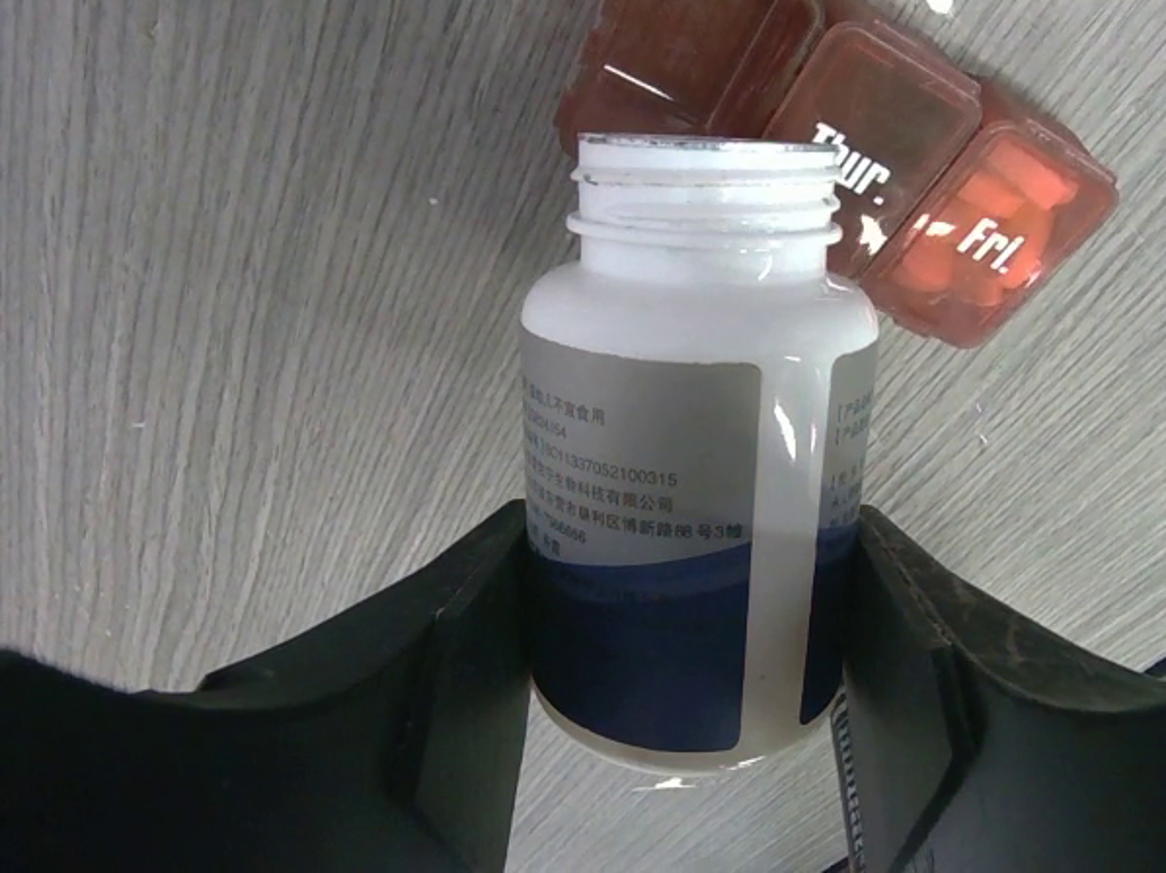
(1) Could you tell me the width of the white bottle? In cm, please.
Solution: About 4.5 centimeters.
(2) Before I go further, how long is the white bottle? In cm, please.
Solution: It comes to about 8.6 centimeters.
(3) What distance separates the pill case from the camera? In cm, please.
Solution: The pill case sits about 13.8 centimeters away.
